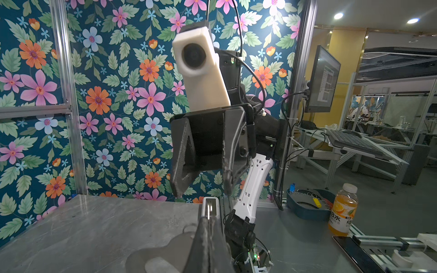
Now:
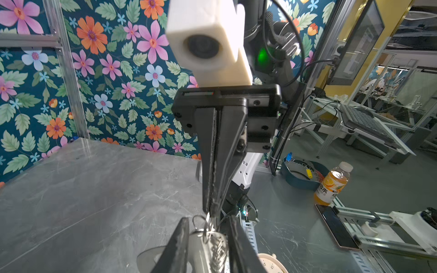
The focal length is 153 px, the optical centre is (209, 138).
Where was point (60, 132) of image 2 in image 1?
[59, 191]
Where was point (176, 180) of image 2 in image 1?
[177, 227]
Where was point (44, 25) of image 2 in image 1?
[59, 97]
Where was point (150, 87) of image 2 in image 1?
[148, 137]
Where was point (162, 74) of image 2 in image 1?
[159, 123]
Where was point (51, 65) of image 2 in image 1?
[60, 128]
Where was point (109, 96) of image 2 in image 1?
[110, 149]
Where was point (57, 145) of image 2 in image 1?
[54, 205]
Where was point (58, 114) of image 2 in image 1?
[59, 172]
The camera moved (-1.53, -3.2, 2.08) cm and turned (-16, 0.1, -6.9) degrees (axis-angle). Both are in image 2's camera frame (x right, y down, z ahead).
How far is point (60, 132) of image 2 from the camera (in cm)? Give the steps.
In image 1: (59, 191)
Lens distortion: small
Corrected for the turn = (59, 191) rotated by (16, -0.1, 6.9) degrees = (62, 129)
Shift in y = 129 − 132 = -3 px, too small to triangulate
Depth by eye ≈ 69.4 cm
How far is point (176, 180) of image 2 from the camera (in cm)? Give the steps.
In image 1: (177, 227)
Lens distortion: small, but non-square pixels can throw off triangulation
Depth by eye ≈ 65.0 cm
